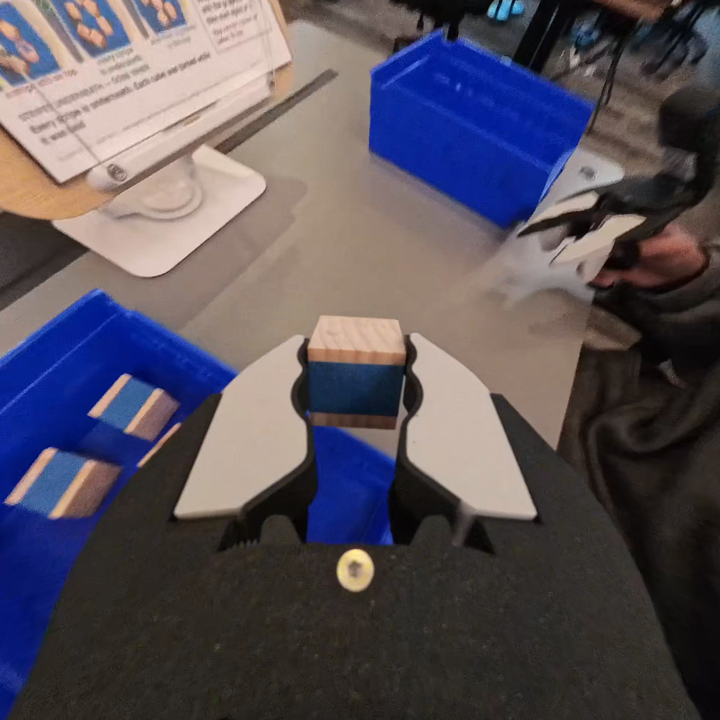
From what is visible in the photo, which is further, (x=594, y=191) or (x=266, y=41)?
(x=594, y=191)

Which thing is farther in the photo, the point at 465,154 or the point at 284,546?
the point at 465,154

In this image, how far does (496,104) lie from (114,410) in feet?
2.30

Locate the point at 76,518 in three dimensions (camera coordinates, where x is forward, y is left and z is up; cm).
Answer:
(24.6, 23.1, -12.9)

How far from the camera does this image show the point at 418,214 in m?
0.46

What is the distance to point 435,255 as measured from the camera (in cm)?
42.8

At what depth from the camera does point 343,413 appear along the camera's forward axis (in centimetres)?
12.9

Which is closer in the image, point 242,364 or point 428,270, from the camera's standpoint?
point 242,364

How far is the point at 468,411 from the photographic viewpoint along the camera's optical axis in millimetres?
86

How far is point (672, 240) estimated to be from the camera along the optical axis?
1.110ft

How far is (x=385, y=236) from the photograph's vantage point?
0.43 meters

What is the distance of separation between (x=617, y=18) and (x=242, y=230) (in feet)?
5.89

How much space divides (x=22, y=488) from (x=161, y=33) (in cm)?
36.9

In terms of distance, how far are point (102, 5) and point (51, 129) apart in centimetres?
9.9

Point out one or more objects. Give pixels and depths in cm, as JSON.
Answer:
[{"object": "wooden cube", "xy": [354, 374], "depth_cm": 12.0}, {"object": "white stand", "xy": [156, 218], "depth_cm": 37.8}]

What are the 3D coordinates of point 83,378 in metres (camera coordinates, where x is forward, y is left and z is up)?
(0.248, 0.227, -0.016)

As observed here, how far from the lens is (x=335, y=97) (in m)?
0.56

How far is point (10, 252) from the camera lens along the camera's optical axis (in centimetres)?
34.0
